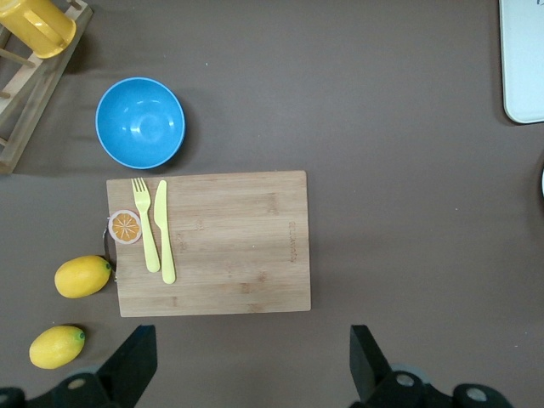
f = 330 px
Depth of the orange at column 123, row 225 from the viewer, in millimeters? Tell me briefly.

The orange at column 123, row 225 appears at a camera distance of 545 mm.

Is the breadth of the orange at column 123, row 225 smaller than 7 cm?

Yes

